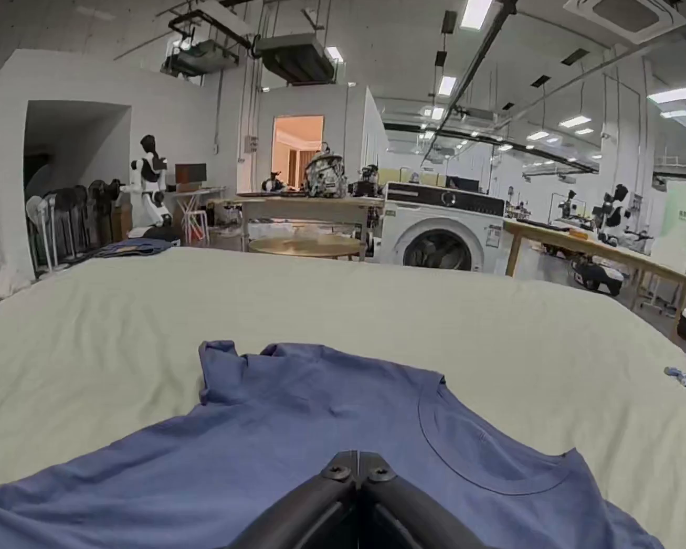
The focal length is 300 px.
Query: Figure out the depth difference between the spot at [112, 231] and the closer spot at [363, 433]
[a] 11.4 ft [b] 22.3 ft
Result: [a]
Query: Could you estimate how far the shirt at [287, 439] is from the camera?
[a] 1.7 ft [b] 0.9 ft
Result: [b]
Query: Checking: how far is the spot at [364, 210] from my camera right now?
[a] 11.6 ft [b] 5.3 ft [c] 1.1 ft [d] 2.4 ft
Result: [b]
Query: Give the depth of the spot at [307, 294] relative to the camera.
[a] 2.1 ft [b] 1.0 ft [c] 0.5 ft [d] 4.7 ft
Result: [a]
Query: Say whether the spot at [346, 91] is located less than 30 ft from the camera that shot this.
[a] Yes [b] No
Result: [a]
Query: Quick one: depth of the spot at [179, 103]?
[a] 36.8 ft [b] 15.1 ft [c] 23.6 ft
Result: [b]
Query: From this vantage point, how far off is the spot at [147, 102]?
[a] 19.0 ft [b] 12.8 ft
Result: [b]
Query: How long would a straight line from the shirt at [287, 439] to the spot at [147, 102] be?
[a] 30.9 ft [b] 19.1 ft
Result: [b]
